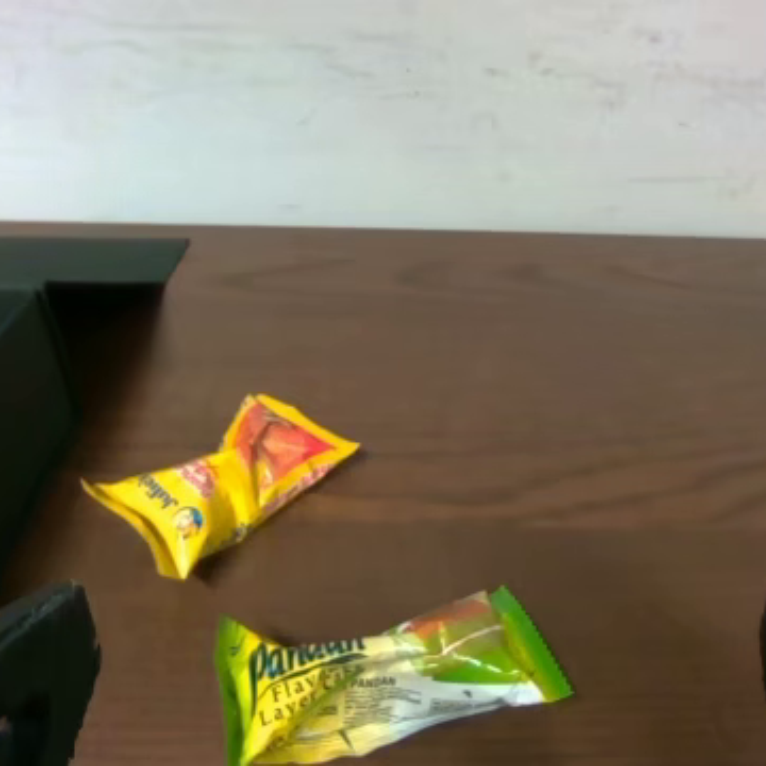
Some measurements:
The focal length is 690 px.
If the yellow packet @ <194, 503> stays put and the green packet @ <335, 698> is nudged so they touch, which way is the green packet @ <335, 698> nudged, right or left, as the camera sees it? Left
Which side of the green packet @ <335, 698>, left or right, should a spoon go if it must sit between the green packet @ <335, 698> and the yellow packet @ <194, 503> in the picture? Left
If the items were listed from top to bottom as they appear in the image, would the yellow packet @ <194, 503> come after the green packet @ <335, 698>? No
Which is safer from a crop that removes the bottom part of the photo, the green packet @ <335, 698> or the yellow packet @ <194, 503>? The yellow packet
